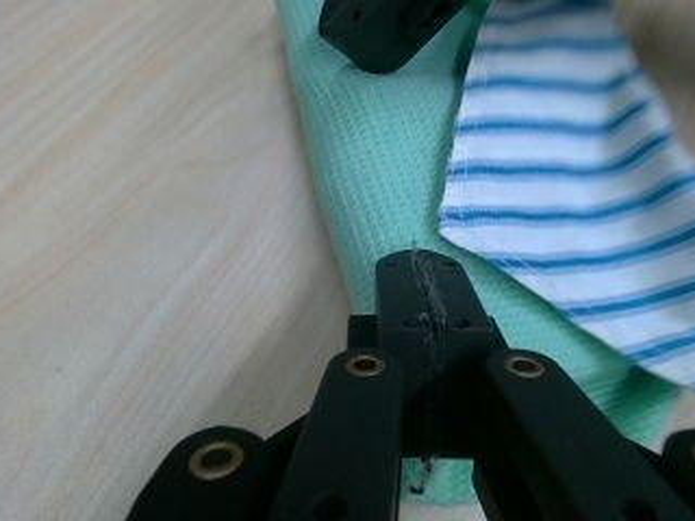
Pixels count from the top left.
- Camera distance of the striped cloth @ (587, 196)? Tell me briefly.
- Around 6.1in.
- distance from camera to the fabric @ (370, 163)? Tell me briefly.
- Approximately 5.1in.
- Which is nearer to us in this shot, pixel (468, 283) or pixel (320, 231)? Tell me briefly.
- Pixel (468, 283).
